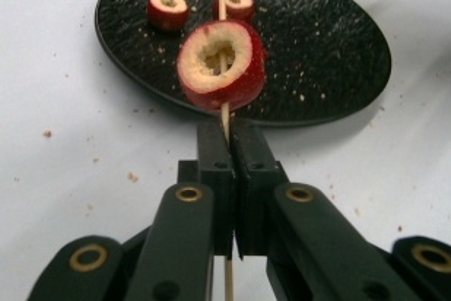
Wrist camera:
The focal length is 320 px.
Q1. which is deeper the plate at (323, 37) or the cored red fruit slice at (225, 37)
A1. The plate

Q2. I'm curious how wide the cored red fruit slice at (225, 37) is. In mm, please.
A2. About 25 millimetres

